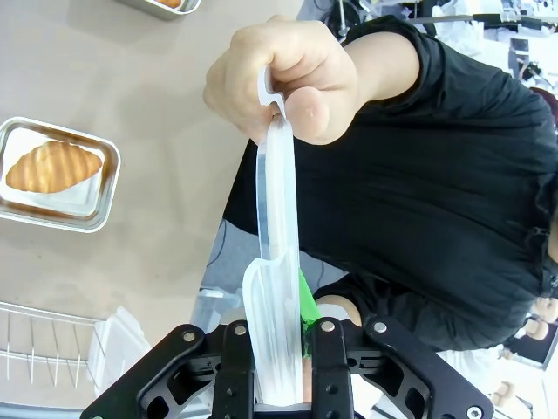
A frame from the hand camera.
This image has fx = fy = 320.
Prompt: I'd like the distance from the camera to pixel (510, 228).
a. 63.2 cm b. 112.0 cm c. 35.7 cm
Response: c

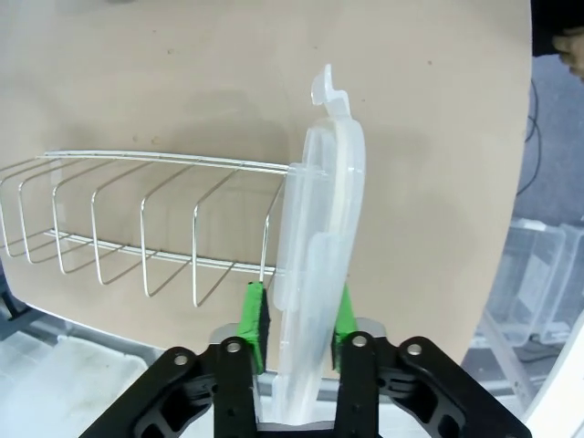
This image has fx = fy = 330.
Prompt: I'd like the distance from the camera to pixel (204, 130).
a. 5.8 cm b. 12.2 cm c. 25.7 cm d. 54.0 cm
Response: c

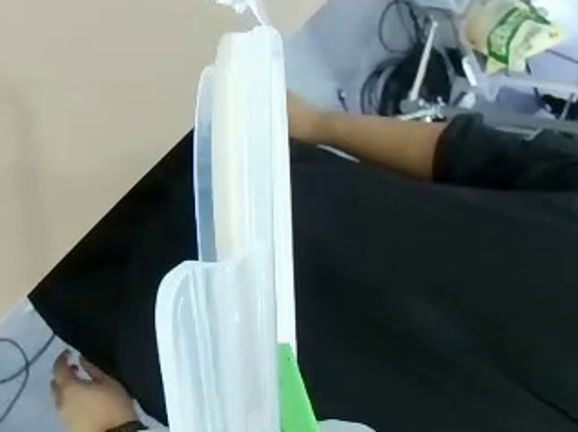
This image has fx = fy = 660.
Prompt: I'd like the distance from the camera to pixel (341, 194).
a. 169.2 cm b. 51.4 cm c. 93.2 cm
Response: b

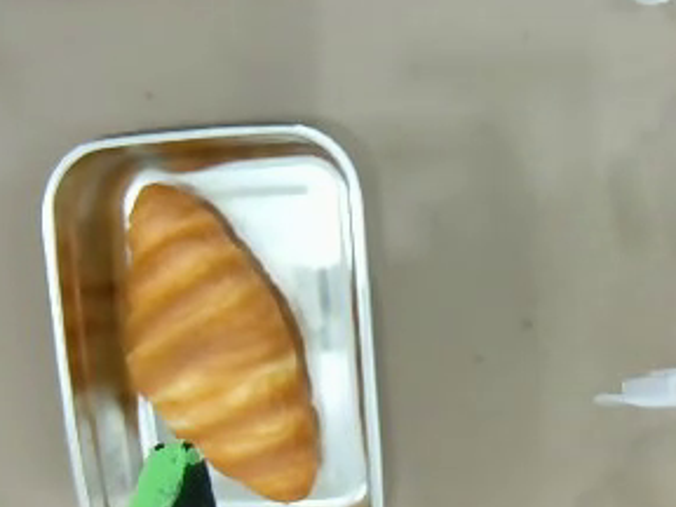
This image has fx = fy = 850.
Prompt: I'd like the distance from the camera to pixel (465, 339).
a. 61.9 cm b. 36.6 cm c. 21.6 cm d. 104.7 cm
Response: b

